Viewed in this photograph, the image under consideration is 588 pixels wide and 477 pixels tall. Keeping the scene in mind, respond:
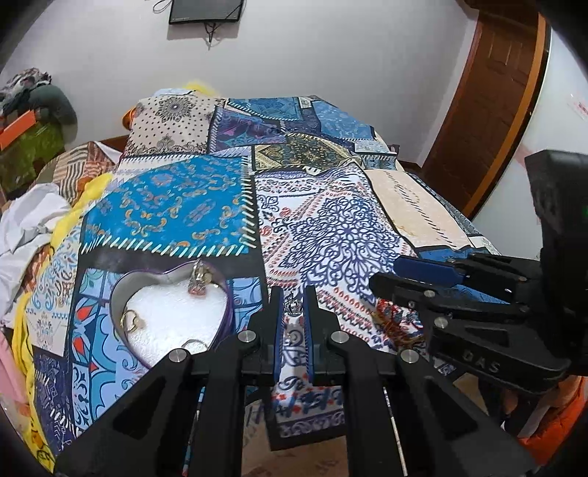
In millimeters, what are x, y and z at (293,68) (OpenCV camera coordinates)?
(-11, -1069, 1149)

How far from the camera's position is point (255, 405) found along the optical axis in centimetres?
10.8

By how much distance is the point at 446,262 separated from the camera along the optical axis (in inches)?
5.51

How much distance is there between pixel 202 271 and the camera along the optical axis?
0.173 meters

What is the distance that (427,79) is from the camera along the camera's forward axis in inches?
52.49

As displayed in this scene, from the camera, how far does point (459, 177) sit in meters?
1.503

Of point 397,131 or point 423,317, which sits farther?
point 397,131

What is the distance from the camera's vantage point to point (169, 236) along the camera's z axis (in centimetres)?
22.1

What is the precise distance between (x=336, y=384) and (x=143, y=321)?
0.149 meters

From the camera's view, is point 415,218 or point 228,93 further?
point 228,93

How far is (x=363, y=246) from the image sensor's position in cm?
20.6

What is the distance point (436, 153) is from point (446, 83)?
0.738 m

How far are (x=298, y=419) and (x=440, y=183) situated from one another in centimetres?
223.7

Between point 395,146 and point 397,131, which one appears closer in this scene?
point 395,146

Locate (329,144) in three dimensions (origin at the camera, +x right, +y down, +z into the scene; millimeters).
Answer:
(84, -224, 511)

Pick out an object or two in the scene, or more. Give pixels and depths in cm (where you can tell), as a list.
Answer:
- heart-shaped purple tin (228, 312): 15.2 cm
- small silver crown ring (293, 307)
- wooden door (489, 92)
- white foam insert (173, 312): 14.9 cm
- pendant (199, 281): 17.0 cm
- patchwork bedspread (331, 228): 21.9 cm

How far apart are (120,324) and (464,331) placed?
0.707 ft

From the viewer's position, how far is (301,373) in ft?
0.395
